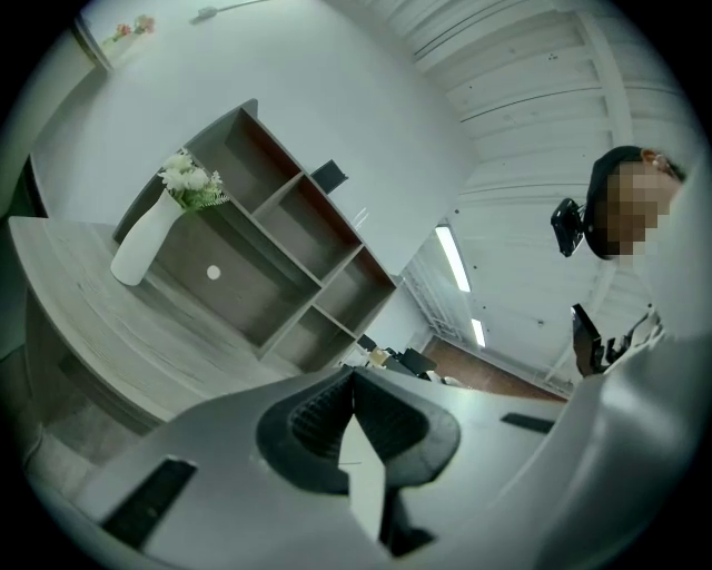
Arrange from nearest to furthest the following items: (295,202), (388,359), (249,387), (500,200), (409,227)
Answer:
1. (249,387)
2. (295,202)
3. (409,227)
4. (500,200)
5. (388,359)

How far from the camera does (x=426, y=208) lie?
890 millimetres

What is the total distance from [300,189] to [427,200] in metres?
0.73

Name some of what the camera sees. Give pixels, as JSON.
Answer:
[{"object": "table", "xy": [101, 335]}, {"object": "vase", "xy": [146, 239]}]

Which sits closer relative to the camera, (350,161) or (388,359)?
(350,161)

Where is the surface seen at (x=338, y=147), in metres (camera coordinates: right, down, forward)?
(-0.065, -0.586, 0.594)

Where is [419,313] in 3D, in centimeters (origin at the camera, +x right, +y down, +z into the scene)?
(199.5, 84.8, 485.4)

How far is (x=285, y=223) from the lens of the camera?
0.57 metres

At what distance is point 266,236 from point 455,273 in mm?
2332

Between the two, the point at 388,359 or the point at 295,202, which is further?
the point at 388,359

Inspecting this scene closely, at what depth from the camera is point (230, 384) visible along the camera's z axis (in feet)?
1.02

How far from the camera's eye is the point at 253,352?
1.669 ft

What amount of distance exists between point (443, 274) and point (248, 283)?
3.15 m

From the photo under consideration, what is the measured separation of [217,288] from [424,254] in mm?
3028

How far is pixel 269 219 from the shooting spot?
54.0 centimetres

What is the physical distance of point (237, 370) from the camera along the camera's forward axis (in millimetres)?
373

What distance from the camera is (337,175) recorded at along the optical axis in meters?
0.52

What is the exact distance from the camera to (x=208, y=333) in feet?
1.27
